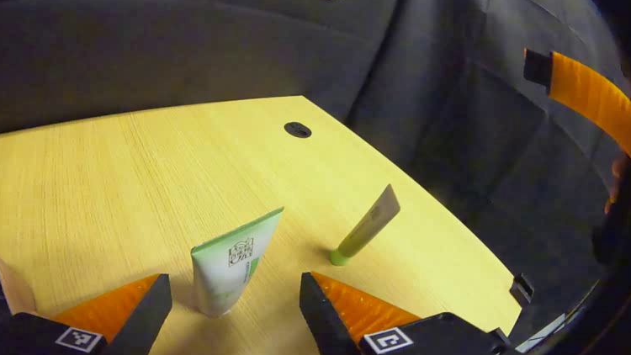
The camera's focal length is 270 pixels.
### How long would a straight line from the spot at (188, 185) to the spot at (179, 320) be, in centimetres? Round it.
20 centimetres

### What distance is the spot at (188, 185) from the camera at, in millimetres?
317 millimetres

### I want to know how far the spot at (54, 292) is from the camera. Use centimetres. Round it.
14 centimetres

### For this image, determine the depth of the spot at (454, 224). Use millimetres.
444 millimetres

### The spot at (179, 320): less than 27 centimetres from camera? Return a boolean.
true

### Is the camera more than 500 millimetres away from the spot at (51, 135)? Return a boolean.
false

